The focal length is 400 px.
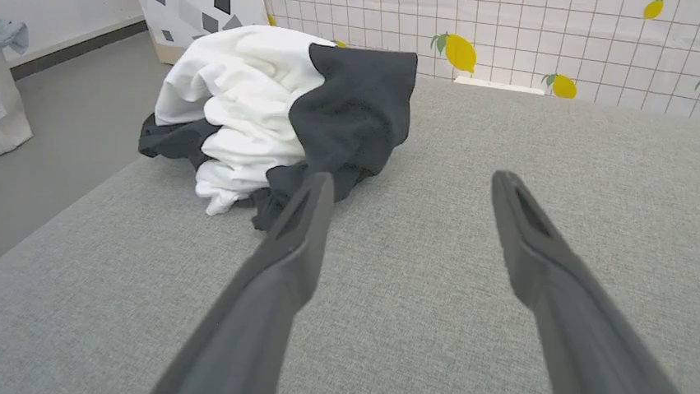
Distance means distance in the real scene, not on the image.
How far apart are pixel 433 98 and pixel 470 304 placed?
266 millimetres

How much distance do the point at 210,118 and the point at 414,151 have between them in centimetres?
16.9

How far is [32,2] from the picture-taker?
141.8cm

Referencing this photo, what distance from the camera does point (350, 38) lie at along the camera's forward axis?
1039 mm

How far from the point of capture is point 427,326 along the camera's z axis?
23.7 centimetres

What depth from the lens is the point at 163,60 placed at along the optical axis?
1.449 m

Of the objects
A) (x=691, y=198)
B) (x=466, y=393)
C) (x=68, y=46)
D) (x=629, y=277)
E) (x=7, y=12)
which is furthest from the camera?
(x=68, y=46)

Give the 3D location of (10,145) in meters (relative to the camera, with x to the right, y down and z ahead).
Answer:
(-0.872, -0.136, 1.111)

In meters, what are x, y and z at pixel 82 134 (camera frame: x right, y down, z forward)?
(-0.723, -0.173, 1.163)

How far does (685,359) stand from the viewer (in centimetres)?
19.6

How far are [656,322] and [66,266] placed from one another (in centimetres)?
37.4

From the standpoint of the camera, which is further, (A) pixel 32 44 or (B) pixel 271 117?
(A) pixel 32 44

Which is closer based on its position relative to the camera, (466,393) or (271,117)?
(466,393)

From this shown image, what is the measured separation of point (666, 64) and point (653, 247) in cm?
70.7

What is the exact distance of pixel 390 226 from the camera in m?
0.296

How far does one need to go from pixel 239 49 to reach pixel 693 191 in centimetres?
36.7

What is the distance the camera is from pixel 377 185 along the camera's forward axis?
1.088ft

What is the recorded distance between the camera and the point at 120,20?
1.688 metres

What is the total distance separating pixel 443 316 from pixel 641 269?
0.129 meters

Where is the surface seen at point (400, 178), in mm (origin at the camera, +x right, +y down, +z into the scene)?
(42, -16, 334)

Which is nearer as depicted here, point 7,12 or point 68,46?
point 7,12

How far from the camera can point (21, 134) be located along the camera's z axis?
3.726 feet

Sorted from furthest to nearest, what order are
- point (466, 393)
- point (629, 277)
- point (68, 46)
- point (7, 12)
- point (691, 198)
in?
point (68, 46)
point (7, 12)
point (691, 198)
point (629, 277)
point (466, 393)
